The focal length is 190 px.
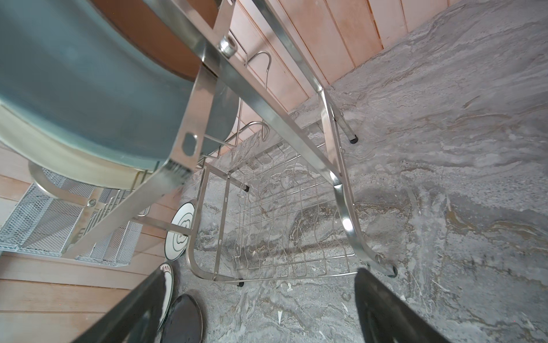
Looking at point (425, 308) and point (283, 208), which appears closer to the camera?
point (425, 308)

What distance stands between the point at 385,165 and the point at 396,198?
0.058 meters

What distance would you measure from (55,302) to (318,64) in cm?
98.4

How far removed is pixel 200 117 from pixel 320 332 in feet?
1.177

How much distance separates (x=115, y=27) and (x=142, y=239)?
34.60 inches

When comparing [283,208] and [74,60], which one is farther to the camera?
[283,208]

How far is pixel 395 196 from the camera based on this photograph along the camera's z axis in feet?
1.072

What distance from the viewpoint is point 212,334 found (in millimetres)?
440

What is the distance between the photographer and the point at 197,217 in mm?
405

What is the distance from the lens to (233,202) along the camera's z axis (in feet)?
1.956

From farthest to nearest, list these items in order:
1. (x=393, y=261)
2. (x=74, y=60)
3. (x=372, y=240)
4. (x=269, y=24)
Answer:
(x=372, y=240)
(x=393, y=261)
(x=269, y=24)
(x=74, y=60)

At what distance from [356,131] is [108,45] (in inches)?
16.52

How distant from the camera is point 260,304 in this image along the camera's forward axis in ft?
1.299

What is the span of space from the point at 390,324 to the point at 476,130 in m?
0.347

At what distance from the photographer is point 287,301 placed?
36.5 centimetres

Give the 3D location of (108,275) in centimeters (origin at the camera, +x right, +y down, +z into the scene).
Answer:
(-57.9, 34.2, 63.8)

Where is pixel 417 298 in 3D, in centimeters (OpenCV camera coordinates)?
(18.2, 15.1, 26.5)

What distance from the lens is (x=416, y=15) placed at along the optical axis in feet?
1.414

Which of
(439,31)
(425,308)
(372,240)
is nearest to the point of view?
(425,308)

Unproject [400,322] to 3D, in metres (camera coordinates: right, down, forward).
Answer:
(0.042, 0.048, 0.070)

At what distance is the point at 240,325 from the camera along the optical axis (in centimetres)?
40.5

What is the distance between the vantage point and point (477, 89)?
1.046 ft
